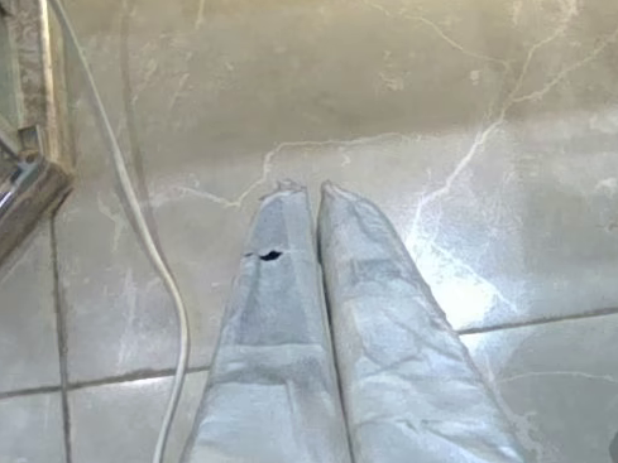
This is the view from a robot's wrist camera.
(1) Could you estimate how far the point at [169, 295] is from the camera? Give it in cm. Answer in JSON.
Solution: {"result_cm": 63.5}
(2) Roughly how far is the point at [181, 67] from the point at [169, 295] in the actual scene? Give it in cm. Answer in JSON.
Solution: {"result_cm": 20.1}
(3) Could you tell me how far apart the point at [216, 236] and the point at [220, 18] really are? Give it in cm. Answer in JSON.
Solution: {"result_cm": 19.7}
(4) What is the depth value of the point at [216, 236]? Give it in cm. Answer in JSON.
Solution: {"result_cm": 65.2}
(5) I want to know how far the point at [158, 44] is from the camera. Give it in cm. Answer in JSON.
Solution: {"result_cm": 70.3}
